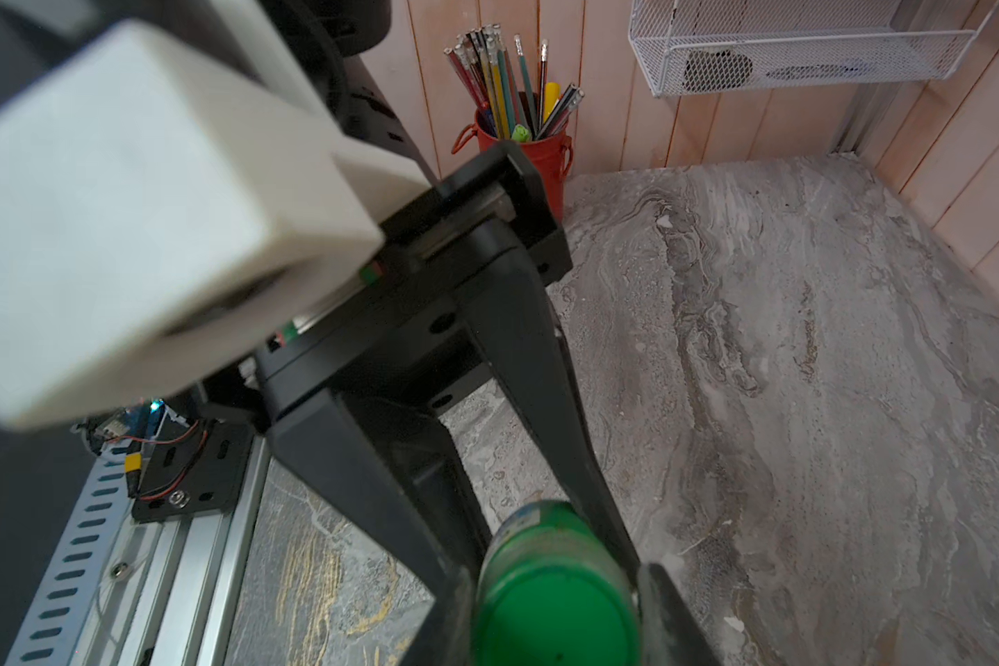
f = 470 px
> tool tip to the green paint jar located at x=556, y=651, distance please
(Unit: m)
0.014 m.
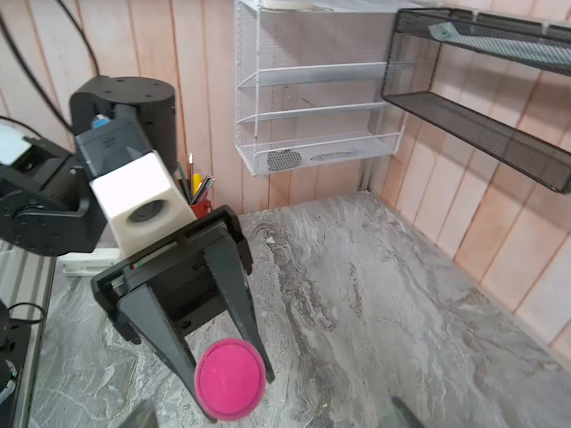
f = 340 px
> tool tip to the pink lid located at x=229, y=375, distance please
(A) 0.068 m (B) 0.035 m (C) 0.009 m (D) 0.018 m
A
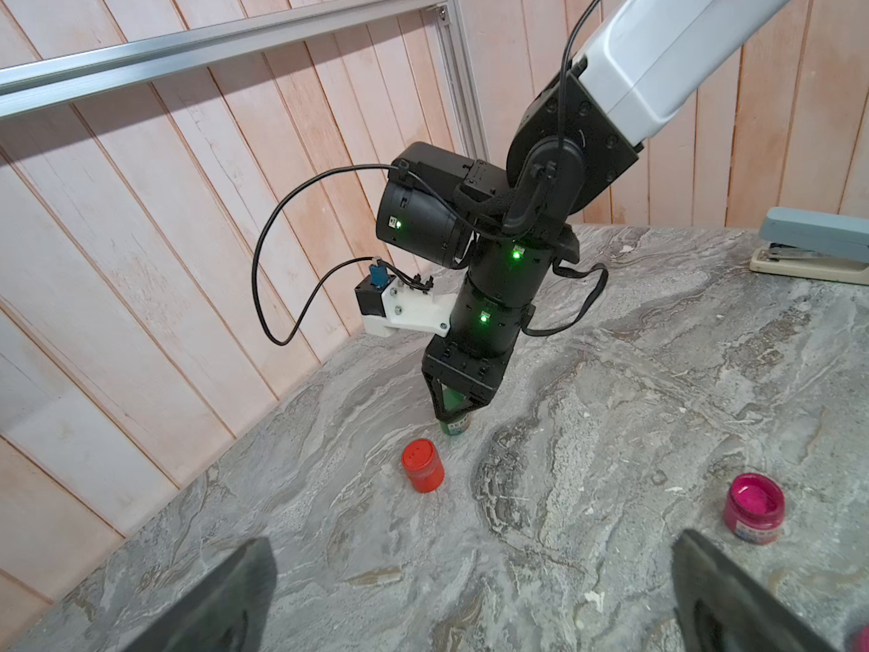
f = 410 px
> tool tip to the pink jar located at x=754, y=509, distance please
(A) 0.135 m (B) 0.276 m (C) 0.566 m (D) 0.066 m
B
